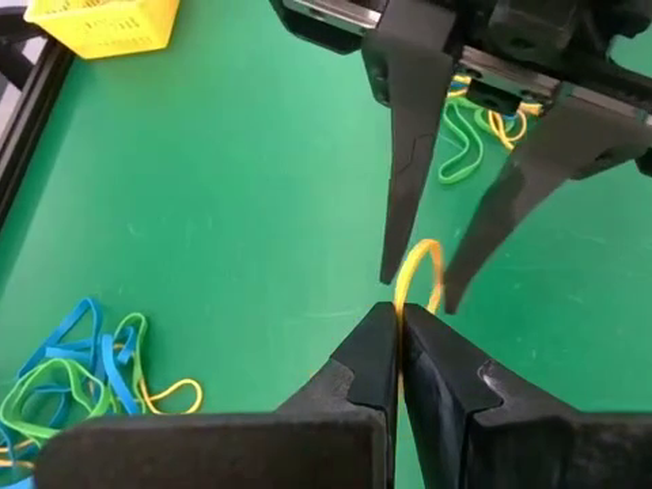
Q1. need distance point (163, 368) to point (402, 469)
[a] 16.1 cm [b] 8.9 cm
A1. a

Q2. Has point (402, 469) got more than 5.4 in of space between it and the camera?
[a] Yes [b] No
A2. a

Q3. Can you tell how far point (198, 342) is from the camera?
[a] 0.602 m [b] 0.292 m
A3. b

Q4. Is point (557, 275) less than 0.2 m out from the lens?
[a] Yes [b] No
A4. b

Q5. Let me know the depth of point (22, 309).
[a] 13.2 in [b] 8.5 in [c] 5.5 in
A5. a

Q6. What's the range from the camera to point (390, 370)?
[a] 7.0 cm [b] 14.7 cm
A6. a

